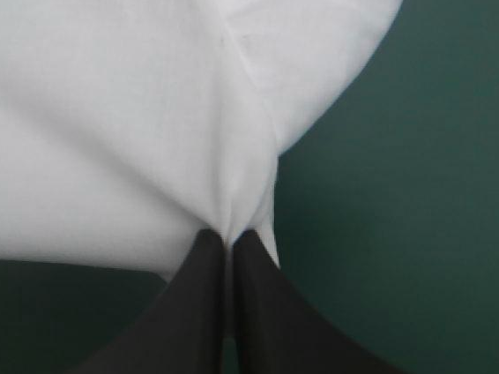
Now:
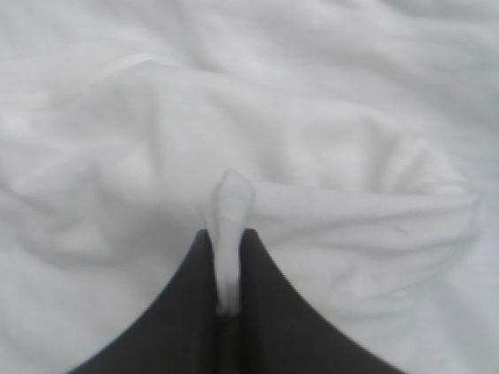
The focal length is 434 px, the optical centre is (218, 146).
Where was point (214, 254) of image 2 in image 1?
on the gripper
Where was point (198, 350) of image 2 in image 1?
on the gripper
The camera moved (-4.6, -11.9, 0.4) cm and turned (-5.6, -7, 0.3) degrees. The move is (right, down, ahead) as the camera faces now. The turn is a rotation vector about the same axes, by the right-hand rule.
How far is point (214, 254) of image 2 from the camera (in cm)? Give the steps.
In image 1: it moves with the camera, so can't triangulate
Estimated depth ≈ 10.1 cm
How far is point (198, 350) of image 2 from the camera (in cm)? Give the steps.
In image 1: it moves with the camera, so can't triangulate
Estimated depth ≈ 6.6 cm
